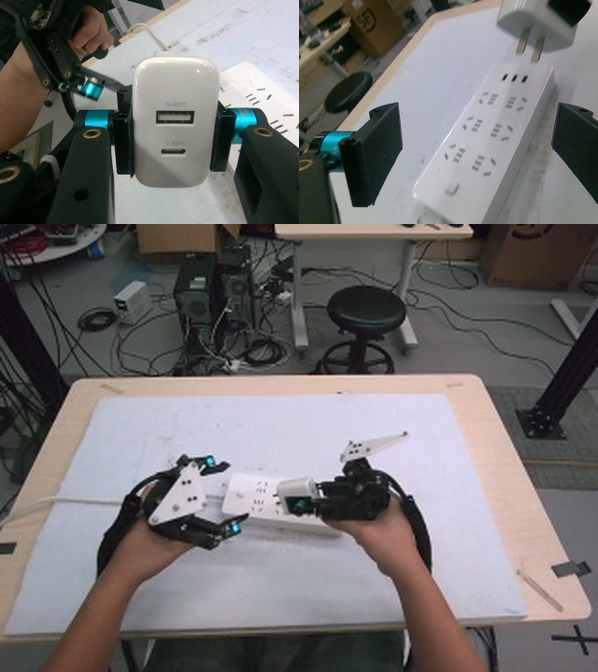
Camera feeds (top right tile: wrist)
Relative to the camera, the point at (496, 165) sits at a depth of 19.7cm.
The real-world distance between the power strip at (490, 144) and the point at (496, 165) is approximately 2.6cm.
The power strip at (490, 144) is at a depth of 21.5cm.
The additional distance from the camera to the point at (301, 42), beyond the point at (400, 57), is 89.8cm.
